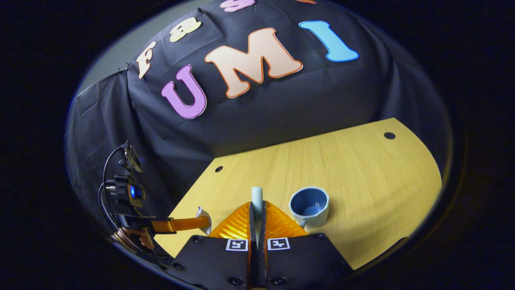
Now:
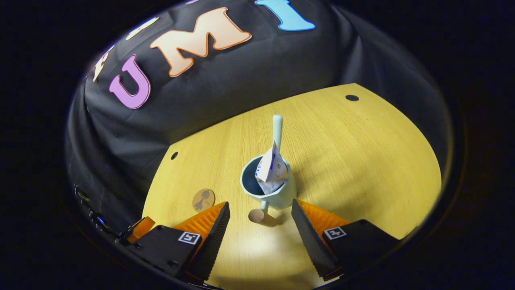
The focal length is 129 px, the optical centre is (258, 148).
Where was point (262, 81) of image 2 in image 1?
[312, 113]
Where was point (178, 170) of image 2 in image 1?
[222, 183]
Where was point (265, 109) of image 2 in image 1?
[311, 141]
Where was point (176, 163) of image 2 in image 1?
[219, 177]
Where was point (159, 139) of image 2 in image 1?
[206, 150]
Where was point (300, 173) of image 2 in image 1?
[334, 204]
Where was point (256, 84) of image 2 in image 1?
[305, 116]
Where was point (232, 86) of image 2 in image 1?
[284, 115]
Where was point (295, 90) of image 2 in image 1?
[339, 124]
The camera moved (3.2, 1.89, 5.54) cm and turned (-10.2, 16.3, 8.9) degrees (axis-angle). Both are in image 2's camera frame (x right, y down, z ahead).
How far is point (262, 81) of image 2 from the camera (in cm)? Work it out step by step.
In image 1: (312, 113)
Lens distortion: too large to triangulate
Estimated depth: about 45.1 cm
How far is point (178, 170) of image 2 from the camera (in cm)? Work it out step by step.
In image 1: (222, 183)
Lens distortion: too large to triangulate
Estimated depth: about 42.6 cm
